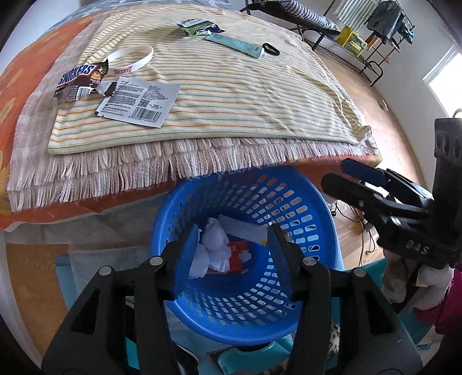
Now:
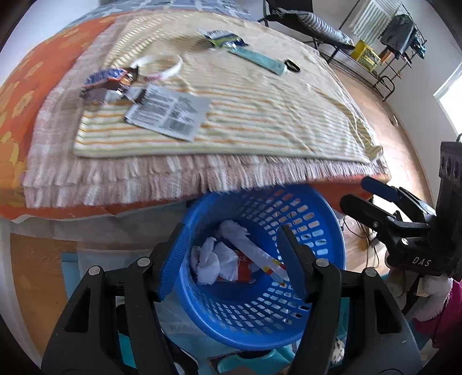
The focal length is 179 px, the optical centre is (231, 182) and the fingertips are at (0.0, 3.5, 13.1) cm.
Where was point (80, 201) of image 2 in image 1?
[56, 198]
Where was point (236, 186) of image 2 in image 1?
[207, 171]
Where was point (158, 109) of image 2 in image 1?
[127, 100]
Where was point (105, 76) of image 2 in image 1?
[76, 73]
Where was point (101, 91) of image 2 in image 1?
[73, 89]
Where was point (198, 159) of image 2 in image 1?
[167, 145]
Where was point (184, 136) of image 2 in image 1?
[152, 124]
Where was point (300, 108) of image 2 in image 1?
[278, 88]
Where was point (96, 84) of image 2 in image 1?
[68, 82]
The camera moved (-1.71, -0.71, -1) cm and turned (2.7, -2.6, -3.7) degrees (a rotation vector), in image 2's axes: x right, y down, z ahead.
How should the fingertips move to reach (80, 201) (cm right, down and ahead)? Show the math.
Same point in image 1: (56, 198)
Lens distortion: too large to triangulate
Estimated depth ≈ 11.7 cm
Right of the camera ≈ -13.6 cm
Down from the camera ≈ 1.7 cm
Offset = (right, down, depth) - fingertips = (-13.6, 1.7, 11.7) - (0.0, 3.5, 13.1) = (-13.6, -1.8, -1.4) cm
Would the fingertips close on that exact spot? no
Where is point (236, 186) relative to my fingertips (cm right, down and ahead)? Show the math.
Same point in image 1: (207, 171)
Lens distortion: small
Without the rotation = (207, 171) rotated by (-2.7, 2.6, 3.7) degrees = (216, 178)
Disparity in x = 216 - 236 = -20 px
Pixels from centre = 216 - 231 = -15 px
Depth = (focal length * move right - pixels from centre * move ahead) / disparity = (179 * (-1.71) - (-15) * (-1)) / (-20) = (-306.09 - 15) / (-20) = -321.09 / (-20) = 16.1 cm
Right of the camera = (x - centre x) * depth / focal length = (236 - 231) * 16.1 / 179 = 0.4 cm
Down from the camera = (y - centre y) * depth / focal length = (186 - 182) * 16.1 / 179 = 0.4 cm
Offset = (right, down, depth) - fingertips = (0.4, 0.4, 16.1) - (0.0, 3.5, 13.1) = (0.4, -3.1, 3.0) cm
Would the fingertips close on that exact spot? no
